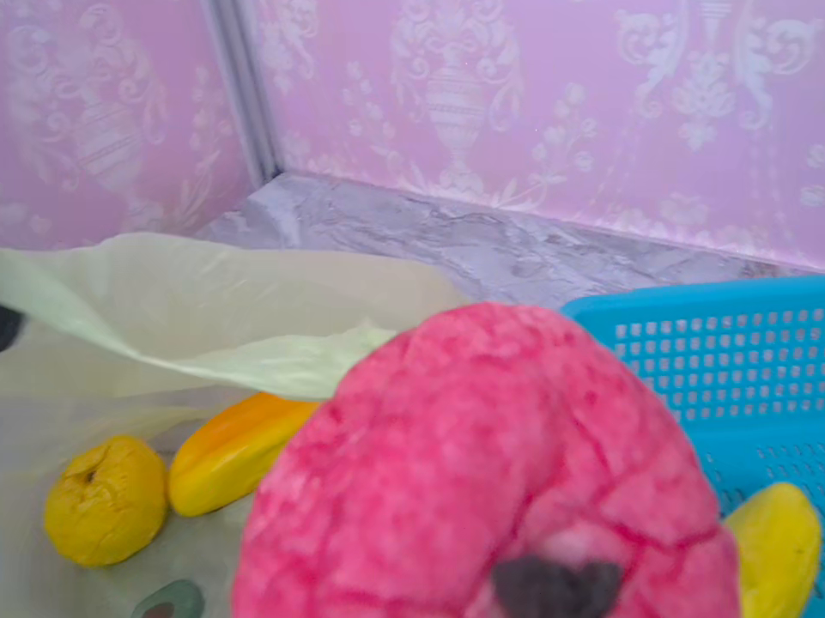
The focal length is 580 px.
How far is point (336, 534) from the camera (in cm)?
6.0
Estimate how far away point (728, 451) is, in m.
0.42
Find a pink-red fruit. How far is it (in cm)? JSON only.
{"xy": [484, 516], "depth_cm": 6.1}
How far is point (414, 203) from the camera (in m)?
0.74
